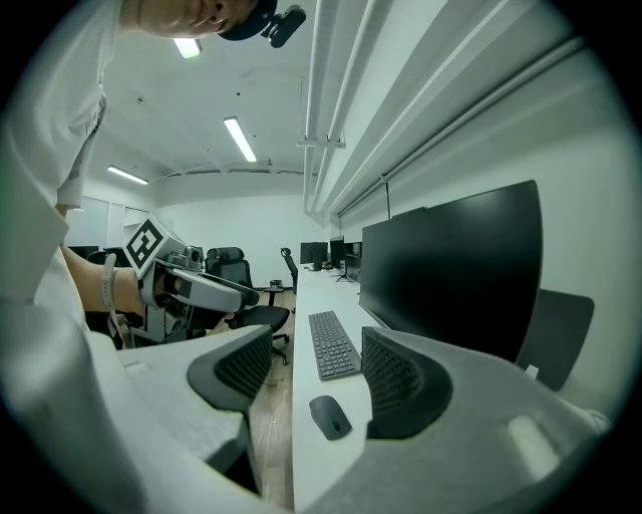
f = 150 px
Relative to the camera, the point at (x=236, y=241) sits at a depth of 143.6 in.
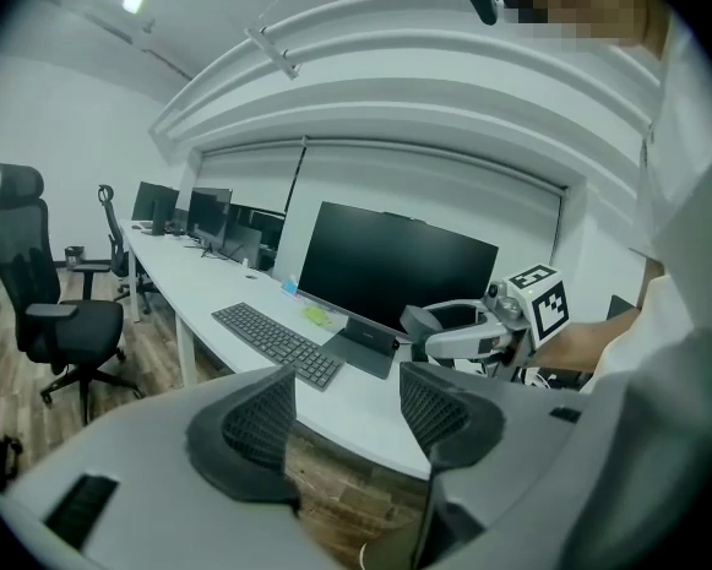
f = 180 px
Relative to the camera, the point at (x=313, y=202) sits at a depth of 47.3 in.
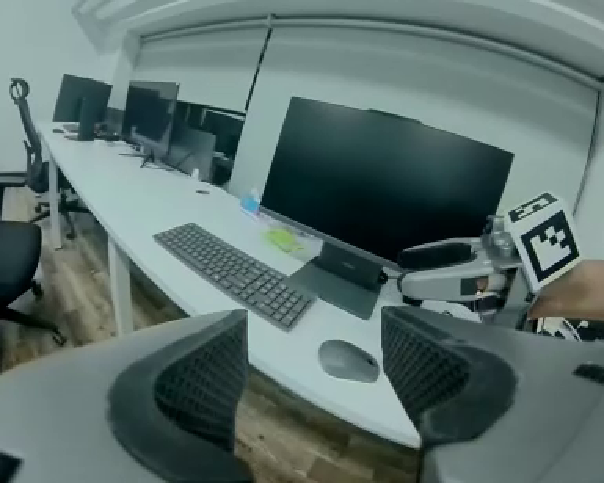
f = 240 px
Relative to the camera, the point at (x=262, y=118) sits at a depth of 47.9 in.
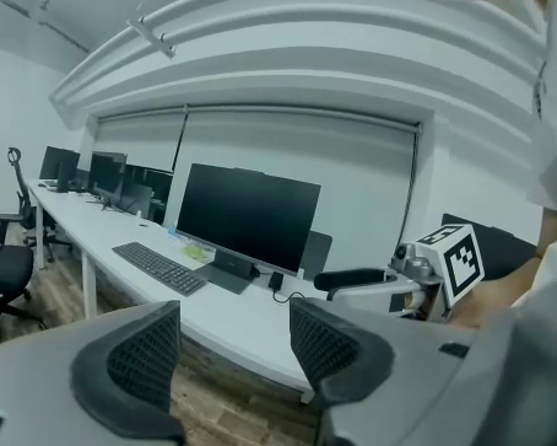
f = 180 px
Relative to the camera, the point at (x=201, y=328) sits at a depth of 16.2 in.
